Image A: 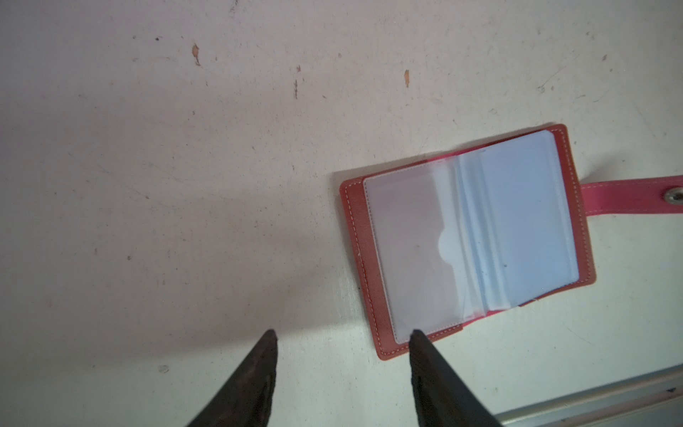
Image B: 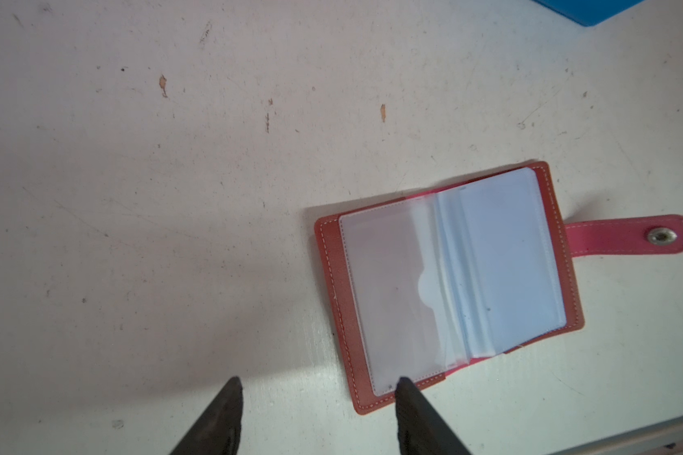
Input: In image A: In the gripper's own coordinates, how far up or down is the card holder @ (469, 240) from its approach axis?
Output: up by 4 mm
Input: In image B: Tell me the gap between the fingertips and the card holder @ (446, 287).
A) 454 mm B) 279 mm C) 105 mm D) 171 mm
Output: C
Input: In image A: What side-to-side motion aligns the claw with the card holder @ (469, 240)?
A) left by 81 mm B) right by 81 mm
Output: B
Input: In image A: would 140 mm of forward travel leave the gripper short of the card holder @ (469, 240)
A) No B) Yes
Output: A
